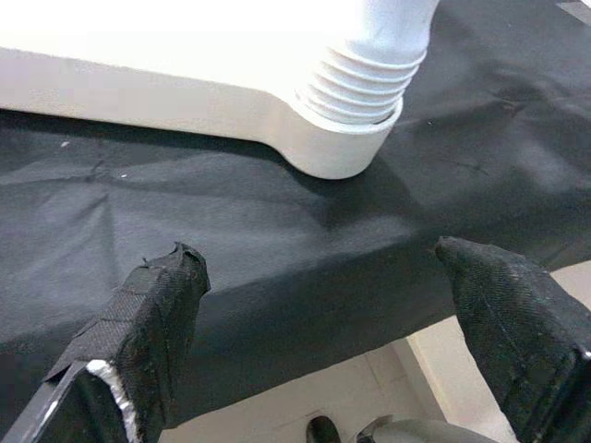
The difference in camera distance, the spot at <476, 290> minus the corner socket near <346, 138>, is -10.5 centimeters.
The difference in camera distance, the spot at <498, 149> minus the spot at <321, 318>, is 5.5 centimeters.
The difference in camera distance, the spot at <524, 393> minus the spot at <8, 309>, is -7.7 centimeters.
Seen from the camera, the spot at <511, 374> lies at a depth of 7.5 centimeters.
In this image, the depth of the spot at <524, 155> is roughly 26.4 centimeters.
